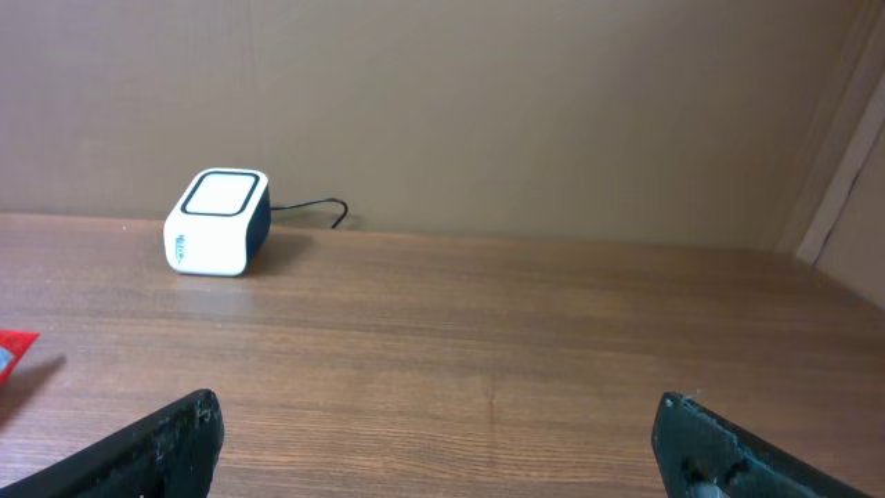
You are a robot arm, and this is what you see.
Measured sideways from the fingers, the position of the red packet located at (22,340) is 32 cm to the left.
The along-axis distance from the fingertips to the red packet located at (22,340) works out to 21 cm.
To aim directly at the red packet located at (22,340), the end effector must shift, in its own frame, down.
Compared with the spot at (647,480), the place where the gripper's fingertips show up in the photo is higher.
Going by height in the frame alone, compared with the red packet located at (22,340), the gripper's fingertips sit lower.
